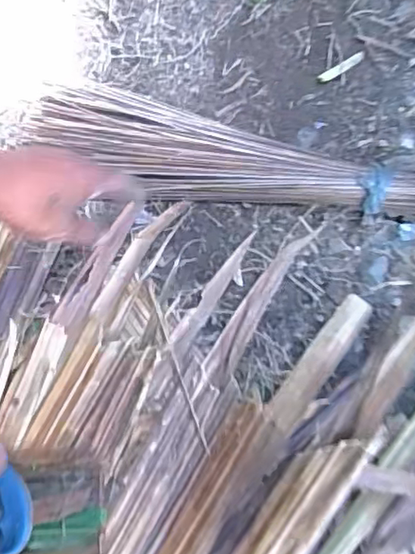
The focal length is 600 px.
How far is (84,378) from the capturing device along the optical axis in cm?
68.2

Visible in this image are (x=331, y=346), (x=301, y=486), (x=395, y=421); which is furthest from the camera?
(x=395, y=421)

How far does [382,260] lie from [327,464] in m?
0.289

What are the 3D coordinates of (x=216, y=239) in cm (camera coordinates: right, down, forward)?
(1.1, -4.7, 75.3)

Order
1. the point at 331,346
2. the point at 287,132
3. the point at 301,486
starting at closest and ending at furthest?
the point at 301,486 < the point at 331,346 < the point at 287,132

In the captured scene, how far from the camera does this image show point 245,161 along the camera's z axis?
0.711 meters

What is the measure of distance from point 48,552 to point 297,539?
27.2cm

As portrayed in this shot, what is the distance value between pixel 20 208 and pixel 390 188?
0.451 meters

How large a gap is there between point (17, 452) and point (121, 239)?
0.915 ft

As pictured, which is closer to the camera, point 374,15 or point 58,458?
point 58,458

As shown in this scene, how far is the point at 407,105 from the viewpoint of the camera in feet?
2.652

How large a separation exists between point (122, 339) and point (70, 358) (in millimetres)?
63

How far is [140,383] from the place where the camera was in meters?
0.661

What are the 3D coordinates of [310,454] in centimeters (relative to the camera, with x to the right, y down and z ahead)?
(9.9, 17.0, 56.8)

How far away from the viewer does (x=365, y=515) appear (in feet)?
2.118

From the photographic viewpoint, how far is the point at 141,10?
87.9cm

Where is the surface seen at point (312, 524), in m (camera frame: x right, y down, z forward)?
(0.098, 0.230, 0.552)

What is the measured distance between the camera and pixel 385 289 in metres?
0.731

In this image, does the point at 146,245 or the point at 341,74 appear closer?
the point at 146,245

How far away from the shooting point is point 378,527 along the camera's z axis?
640 mm

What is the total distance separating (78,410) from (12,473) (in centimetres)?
10.0

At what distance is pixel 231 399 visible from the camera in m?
0.651

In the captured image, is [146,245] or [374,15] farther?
[374,15]
